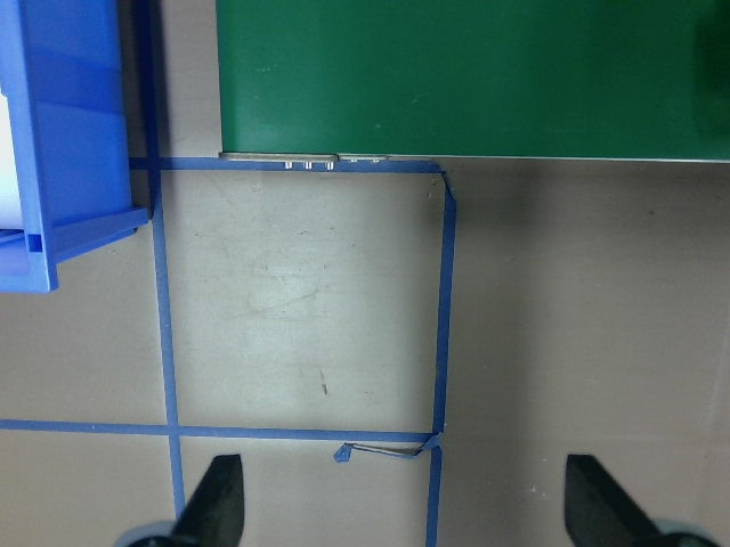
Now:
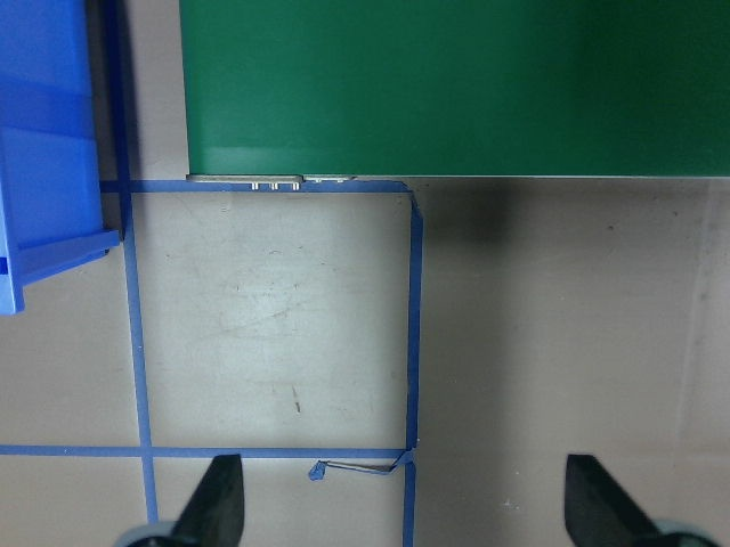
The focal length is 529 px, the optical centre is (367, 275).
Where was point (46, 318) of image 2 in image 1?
[74, 296]
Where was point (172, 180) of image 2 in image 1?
[203, 158]
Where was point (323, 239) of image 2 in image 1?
[353, 221]
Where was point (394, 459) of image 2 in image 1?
[420, 443]
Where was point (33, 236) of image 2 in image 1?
[66, 213]
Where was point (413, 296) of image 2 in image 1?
[444, 280]
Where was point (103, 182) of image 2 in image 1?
[132, 159]
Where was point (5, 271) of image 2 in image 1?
[39, 249]
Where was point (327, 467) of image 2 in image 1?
[353, 450]
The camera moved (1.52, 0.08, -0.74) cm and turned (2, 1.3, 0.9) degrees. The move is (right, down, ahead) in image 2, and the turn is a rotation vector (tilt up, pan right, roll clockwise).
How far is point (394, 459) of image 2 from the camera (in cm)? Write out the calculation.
In image 1: (420, 443)
Lens distortion: small
Corrected for the turn = (420, 443) rotated by (-2, -1.3, -0.9) degrees = (411, 462)
Parallax in x = 411 − 394 = 17 px
Pixels from centre = 411 − 367 = 44 px
Depth = (focal length × move right − pixels from centre × move ahead) / parallax = (529 × 1.52 − 44 × (-0.74)) / 17 = (804.08 − (-32.56)) / 17 = 836.64 / 17 = 49.2 cm
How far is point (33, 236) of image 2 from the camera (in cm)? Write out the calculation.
In image 1: (66, 213)
Lens distortion: small
Corrected for the turn = (66, 213) rotated by (-2, -1.3, -0.9) degrees = (50, 236)
Parallax in x = 50 − 33 = 17 px
Pixels from centre = 50 − 367 = -317 px
Depth = (focal length × move right − pixels from centre × move ahead) / parallax = (529 × 1.52 − (-317) × (-0.74)) / 17 = (804.08 − 234.58) / 17 = 569.5 / 17 = 33.5 cm
